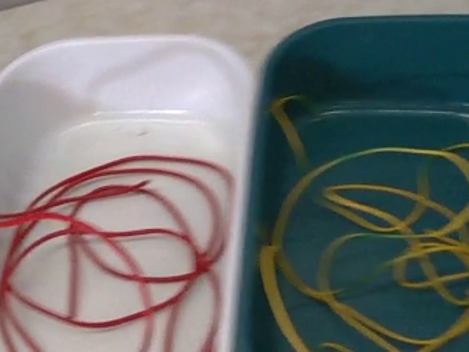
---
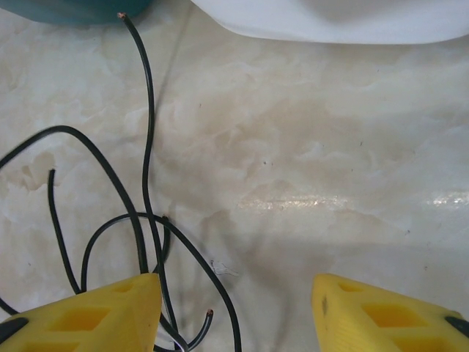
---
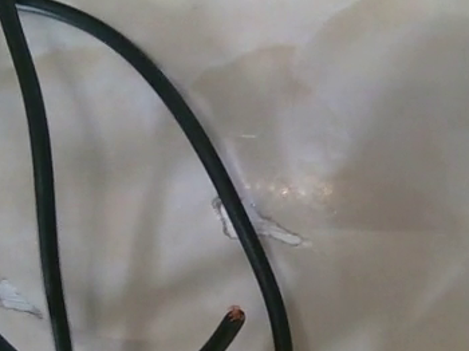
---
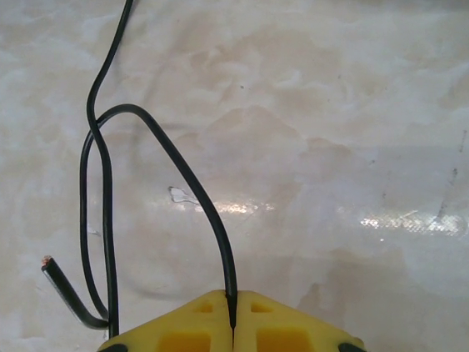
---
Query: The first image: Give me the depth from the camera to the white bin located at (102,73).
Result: 14.7 inches
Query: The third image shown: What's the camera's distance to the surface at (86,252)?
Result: 4.1 inches
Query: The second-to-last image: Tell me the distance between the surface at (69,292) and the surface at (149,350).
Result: 0.8 inches
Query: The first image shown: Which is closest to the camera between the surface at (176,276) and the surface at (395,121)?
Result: The surface at (176,276)
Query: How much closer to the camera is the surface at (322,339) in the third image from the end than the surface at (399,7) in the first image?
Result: 14.5 inches
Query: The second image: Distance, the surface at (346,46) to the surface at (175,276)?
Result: 5.7 inches
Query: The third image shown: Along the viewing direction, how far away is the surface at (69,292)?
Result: 4.1 inches
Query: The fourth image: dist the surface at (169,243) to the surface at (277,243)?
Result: 2.0 inches
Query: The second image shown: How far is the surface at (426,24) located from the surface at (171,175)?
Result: 5.1 inches
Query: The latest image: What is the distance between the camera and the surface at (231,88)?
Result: 6.2 inches
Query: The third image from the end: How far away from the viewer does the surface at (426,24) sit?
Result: 3.6 inches
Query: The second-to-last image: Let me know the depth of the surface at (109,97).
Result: 4.0 inches
